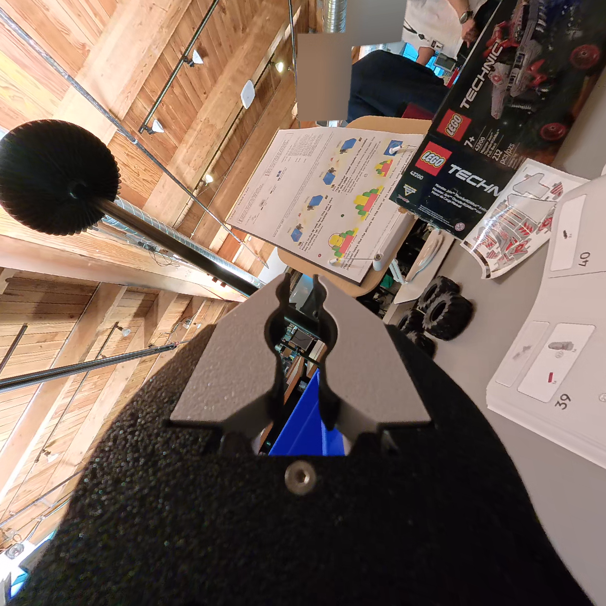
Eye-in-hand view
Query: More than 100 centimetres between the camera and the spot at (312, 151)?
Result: nope
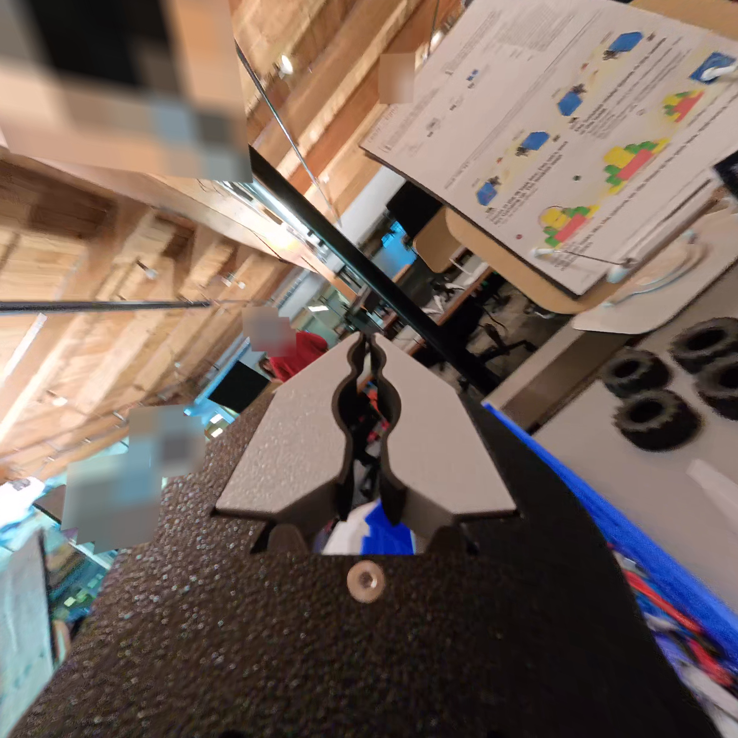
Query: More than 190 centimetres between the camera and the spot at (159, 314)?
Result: yep
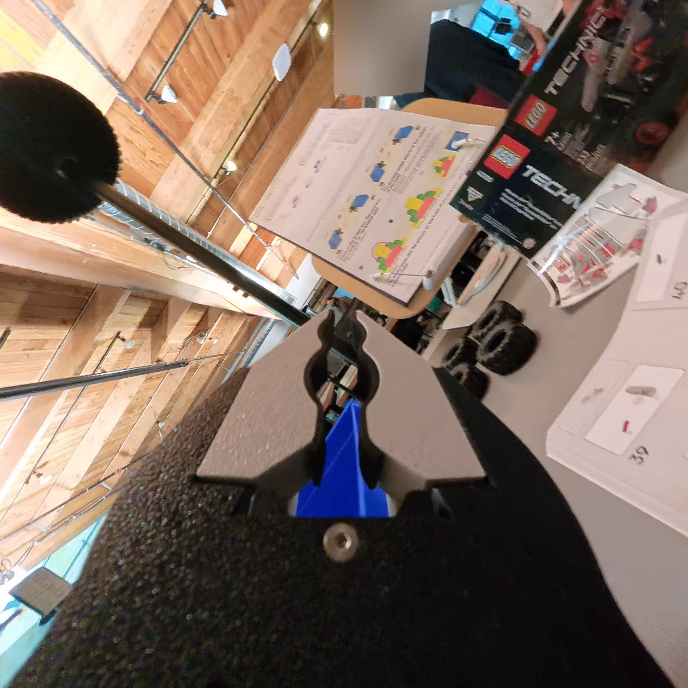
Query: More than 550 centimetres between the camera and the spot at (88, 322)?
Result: nope
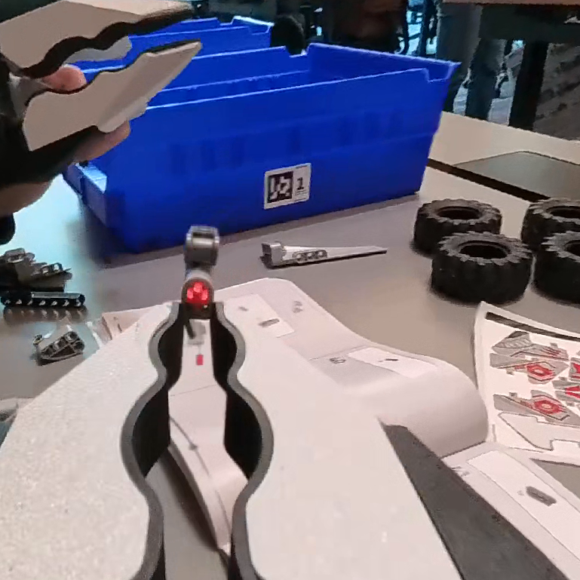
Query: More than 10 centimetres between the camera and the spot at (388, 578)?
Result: nope
